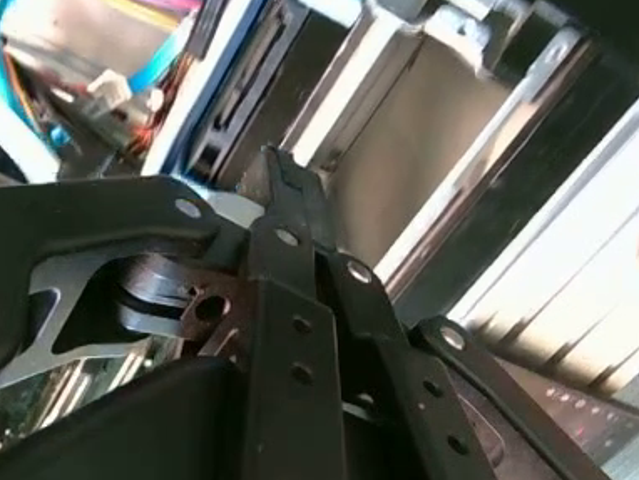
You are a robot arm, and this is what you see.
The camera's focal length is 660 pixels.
- Pixel 199,112 is how far from the camera? A rough figure will do.
- Depth: 0.20 metres.
- Now find how far pixel 199,112 is from pixel 541,131. A rough figure will do.
- 0.10 metres or so.
- Pixel 512,465 is how far from the camera? A rough figure will do.
- 0.11 metres.
- Does pixel 84,164 lie farther from the camera than pixel 214,452? Return a boolean.
- True
- What depth would a depth sensor at the camera report for pixel 462,45? A rough figure will do.
- I'd say 0.19 metres.
- What's the depth of pixel 474,171 in this frame? A rough figure will do.
- It's roughly 0.20 metres from the lens.
